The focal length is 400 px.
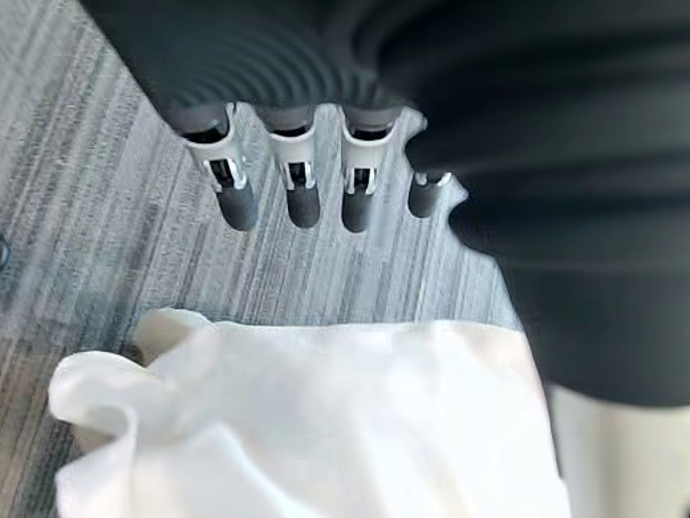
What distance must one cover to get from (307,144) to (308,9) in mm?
87

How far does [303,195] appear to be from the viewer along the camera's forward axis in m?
0.173

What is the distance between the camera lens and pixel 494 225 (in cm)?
6.5

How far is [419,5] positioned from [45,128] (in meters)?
0.568

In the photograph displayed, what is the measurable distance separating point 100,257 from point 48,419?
0.637 ft

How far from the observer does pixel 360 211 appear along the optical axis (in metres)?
0.182

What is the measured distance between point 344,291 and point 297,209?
1.695 feet

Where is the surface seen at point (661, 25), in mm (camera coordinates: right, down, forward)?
(35, -25, 44)

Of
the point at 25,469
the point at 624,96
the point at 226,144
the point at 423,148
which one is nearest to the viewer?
the point at 624,96

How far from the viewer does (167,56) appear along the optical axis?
0.077 m

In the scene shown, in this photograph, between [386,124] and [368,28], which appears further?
[386,124]

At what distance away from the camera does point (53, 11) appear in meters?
0.476

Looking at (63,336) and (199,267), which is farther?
(199,267)

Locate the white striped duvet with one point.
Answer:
(300, 433)

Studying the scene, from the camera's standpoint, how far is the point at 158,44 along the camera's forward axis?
0.074 meters

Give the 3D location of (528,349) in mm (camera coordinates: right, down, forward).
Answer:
(36, 18, 78)

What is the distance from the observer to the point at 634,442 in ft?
0.214

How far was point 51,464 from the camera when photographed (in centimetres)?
45.5
